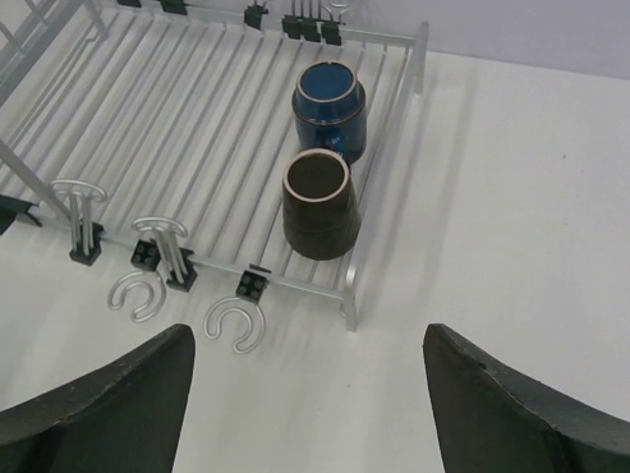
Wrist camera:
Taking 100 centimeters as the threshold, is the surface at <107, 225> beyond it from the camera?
no
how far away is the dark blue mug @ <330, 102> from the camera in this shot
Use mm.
414 millimeters
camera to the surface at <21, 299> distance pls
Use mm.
486 millimeters
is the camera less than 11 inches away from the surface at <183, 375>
yes
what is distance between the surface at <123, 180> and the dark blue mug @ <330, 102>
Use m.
0.26 meters
